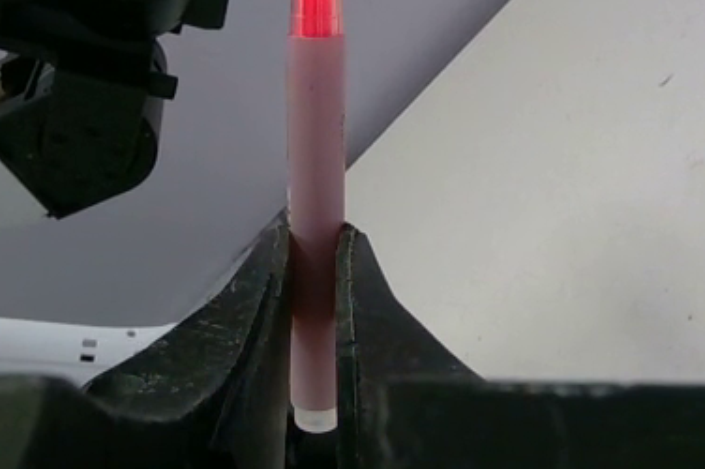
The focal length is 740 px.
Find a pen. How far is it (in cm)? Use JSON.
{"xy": [317, 29], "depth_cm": 13.2}
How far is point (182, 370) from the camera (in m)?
0.080
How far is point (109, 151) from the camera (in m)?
0.307
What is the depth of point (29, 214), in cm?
32.2
